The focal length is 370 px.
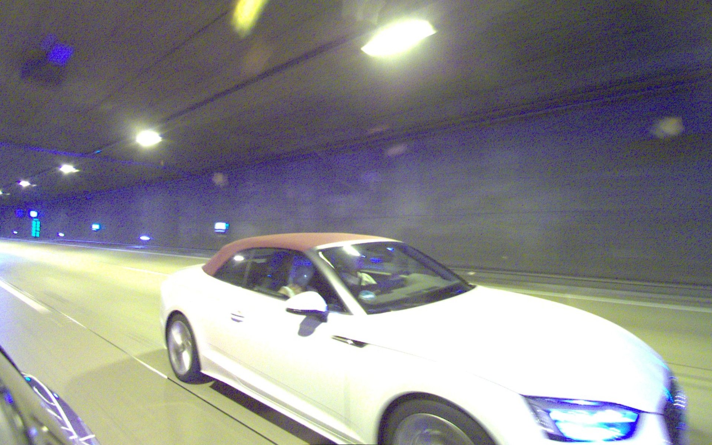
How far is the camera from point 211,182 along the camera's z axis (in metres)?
20.2

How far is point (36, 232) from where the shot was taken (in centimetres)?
4479

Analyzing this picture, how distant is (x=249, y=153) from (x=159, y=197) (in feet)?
37.5

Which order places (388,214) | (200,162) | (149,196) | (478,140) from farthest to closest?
(149,196) > (200,162) > (388,214) > (478,140)

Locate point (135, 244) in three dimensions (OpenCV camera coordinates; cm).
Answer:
(-1539, 163, 2653)

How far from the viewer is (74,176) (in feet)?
80.5

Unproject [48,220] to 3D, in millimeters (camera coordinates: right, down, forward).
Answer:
(-33674, -30, 41288)

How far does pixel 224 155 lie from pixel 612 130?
14951mm

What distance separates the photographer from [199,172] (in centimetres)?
2065

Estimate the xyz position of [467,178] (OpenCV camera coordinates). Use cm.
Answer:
(339, -119, 1076)

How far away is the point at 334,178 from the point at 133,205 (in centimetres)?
2004

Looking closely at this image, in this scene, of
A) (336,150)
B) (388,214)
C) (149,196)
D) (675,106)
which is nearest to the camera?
(675,106)

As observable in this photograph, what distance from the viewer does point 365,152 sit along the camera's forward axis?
13.3 metres

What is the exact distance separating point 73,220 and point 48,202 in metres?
8.93

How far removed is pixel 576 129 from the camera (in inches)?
352

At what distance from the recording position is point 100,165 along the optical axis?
20.4 m

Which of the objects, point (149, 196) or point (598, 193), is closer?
point (598, 193)

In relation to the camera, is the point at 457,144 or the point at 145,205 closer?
the point at 457,144

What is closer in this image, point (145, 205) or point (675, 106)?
point (675, 106)

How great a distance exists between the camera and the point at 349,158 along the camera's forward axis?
1377 cm

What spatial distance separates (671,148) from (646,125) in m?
0.68

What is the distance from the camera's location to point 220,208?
63.9 feet

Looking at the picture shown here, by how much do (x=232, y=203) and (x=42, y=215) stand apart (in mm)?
38150
